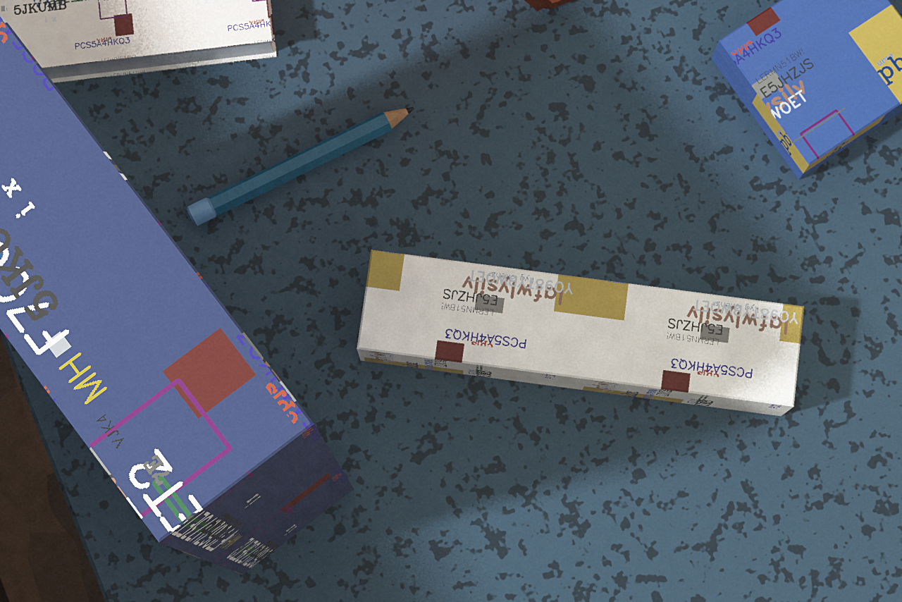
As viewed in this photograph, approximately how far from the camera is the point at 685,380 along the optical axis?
0.859 m

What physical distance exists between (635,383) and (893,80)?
0.603ft

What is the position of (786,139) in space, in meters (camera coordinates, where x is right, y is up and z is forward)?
(0.152, 0.073, 0.890)

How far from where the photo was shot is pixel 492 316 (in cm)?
86.4

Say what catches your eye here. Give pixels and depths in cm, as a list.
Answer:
- pencil (295, 166): 90.4 cm

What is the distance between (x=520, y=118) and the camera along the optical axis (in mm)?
917

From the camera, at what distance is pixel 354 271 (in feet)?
2.967

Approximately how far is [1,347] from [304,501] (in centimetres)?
94.6

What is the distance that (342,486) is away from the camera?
2.775ft

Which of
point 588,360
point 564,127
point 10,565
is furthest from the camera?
point 10,565

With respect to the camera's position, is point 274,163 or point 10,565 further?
point 10,565

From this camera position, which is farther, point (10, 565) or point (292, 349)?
point (10, 565)

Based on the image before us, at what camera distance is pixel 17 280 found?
2.118 feet

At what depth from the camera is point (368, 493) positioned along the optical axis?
2.907 feet

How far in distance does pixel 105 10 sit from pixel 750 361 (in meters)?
0.333

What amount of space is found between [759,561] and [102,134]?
0.359 meters

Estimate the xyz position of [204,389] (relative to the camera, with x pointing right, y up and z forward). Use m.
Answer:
(-0.080, -0.029, 0.639)

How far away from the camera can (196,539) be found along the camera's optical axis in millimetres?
684
